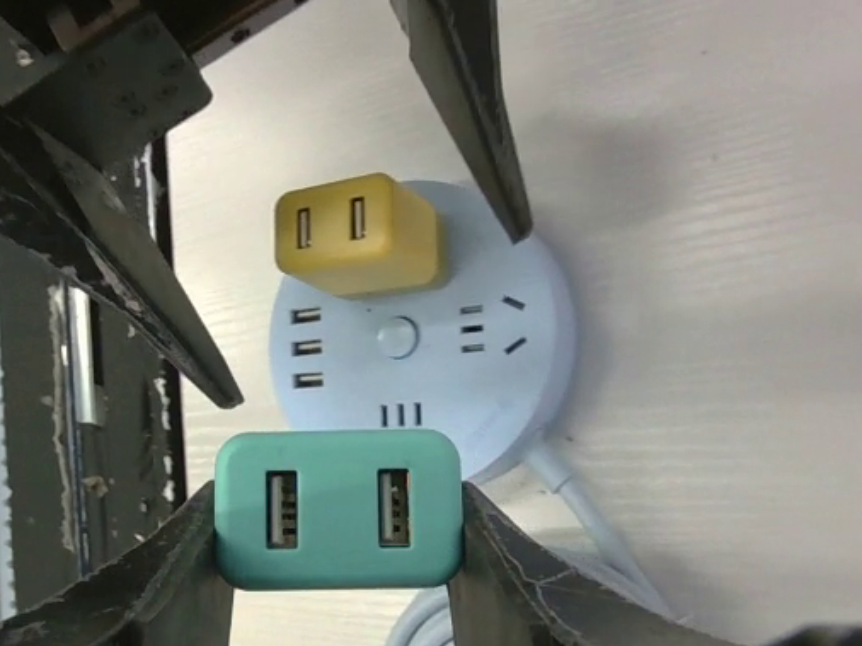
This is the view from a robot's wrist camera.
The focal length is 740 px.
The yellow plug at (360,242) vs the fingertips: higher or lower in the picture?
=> The yellow plug at (360,242) is higher in the picture.
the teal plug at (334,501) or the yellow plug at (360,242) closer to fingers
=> It would be the teal plug.
